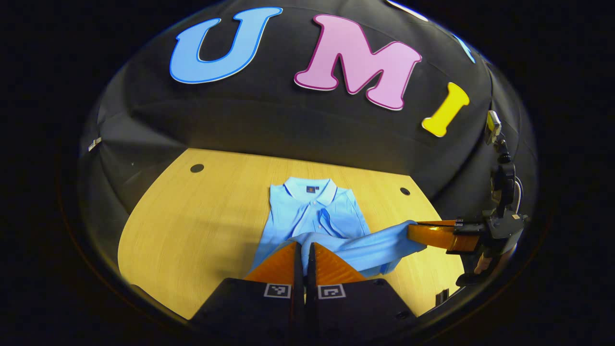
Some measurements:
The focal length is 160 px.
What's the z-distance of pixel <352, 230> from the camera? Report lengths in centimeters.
Around 37.1 cm.
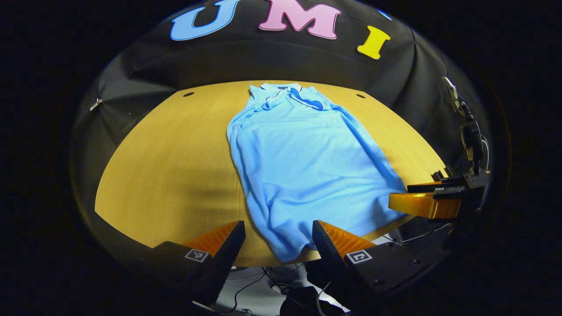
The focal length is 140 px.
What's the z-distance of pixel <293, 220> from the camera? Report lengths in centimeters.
Around 16.2 cm.
